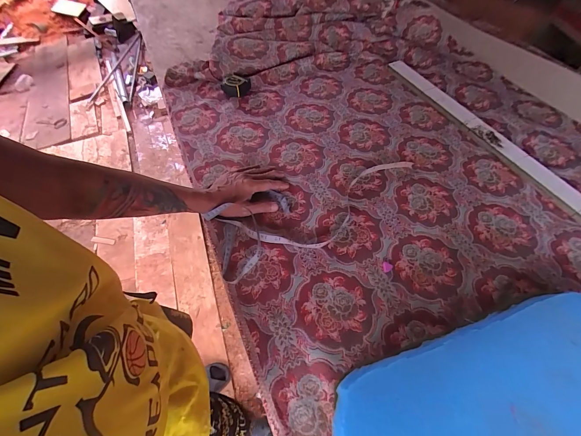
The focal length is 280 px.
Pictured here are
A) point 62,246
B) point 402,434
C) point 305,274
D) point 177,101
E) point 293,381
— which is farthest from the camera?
point 177,101

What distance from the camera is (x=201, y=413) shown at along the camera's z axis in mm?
488

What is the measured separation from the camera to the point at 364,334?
43.0 centimetres

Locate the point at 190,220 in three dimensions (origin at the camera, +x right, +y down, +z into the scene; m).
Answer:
(-0.528, 0.015, 1.468)

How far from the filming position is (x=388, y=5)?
0.91 metres

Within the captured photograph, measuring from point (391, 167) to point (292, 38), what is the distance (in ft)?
1.90

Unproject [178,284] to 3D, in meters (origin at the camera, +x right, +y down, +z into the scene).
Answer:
(-0.538, 0.320, 1.330)

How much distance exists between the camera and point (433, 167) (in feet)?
2.08

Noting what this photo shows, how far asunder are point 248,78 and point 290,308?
0.67 m

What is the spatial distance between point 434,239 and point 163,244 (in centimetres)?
131.9

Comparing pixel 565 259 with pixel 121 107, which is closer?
pixel 565 259

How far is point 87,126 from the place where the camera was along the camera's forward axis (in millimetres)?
2017

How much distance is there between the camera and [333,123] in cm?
71.3

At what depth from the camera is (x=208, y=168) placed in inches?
24.69

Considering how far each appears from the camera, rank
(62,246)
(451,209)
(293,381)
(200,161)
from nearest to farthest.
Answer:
(62,246)
(293,381)
(451,209)
(200,161)

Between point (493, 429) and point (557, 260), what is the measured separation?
36.5cm

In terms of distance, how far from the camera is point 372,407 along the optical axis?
32.8 cm

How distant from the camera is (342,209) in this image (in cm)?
56.6

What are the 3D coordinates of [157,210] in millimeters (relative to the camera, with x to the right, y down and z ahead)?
(-219, -13, 457)

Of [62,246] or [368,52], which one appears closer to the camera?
[62,246]

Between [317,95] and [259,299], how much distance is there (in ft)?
1.95

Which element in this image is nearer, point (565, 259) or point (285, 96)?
point (565, 259)

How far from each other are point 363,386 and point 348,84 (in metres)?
0.77
